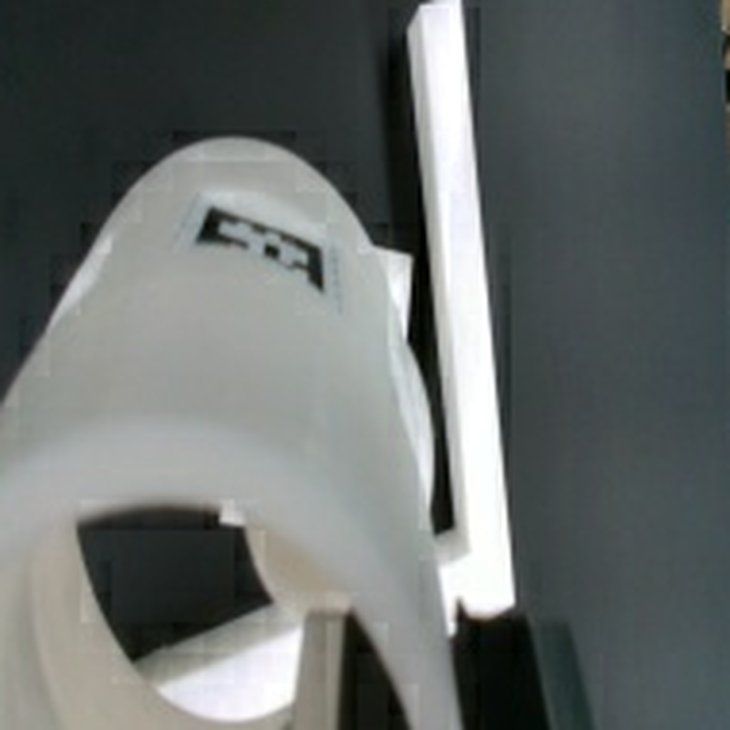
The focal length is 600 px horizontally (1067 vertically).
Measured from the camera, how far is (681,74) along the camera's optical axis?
0.333 metres

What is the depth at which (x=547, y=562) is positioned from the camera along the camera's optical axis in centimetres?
33.5

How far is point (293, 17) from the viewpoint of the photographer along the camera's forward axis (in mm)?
304

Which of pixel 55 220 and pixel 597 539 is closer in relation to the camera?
pixel 55 220

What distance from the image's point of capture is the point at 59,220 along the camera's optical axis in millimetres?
294

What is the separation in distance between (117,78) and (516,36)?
20.2 centimetres

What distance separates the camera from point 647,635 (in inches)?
13.61

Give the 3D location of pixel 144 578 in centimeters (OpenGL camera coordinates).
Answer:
(-10.9, -5.9, -30.7)

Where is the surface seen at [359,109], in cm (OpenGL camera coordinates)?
(-0.3, 7.4, -31.0)

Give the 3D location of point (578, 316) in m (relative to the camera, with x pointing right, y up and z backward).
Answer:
(0.118, 0.015, -0.331)

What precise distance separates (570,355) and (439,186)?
101 millimetres

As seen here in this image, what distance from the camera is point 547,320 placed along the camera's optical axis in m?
0.329

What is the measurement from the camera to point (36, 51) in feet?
0.950

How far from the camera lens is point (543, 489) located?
13.11 inches

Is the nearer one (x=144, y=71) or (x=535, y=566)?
(x=144, y=71)

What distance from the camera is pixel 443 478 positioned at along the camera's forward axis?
32.3cm

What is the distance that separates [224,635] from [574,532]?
0.190 m

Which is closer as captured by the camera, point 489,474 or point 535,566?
point 489,474

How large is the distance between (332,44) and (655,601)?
0.252 metres

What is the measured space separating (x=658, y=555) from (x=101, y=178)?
1.046ft

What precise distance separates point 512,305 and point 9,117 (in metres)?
0.252
